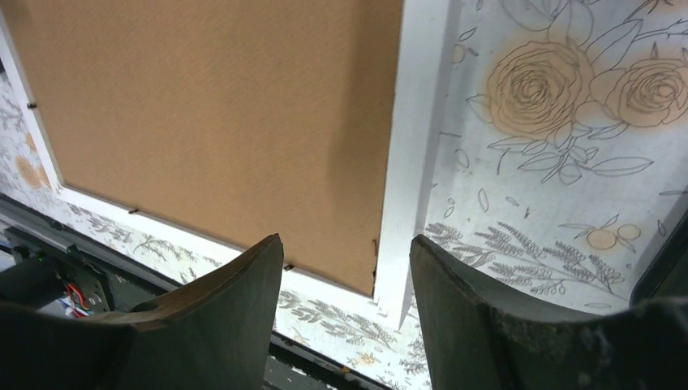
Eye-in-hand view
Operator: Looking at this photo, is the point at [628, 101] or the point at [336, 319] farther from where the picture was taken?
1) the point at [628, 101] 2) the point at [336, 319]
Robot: 2
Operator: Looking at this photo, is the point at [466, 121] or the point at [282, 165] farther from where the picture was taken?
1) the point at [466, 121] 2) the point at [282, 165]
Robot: 2
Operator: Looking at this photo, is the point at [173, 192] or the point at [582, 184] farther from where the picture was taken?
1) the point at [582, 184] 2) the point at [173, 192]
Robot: 2
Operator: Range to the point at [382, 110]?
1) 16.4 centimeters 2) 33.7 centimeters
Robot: 1
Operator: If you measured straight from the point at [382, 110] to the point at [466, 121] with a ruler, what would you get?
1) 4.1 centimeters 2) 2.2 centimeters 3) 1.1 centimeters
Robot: 1
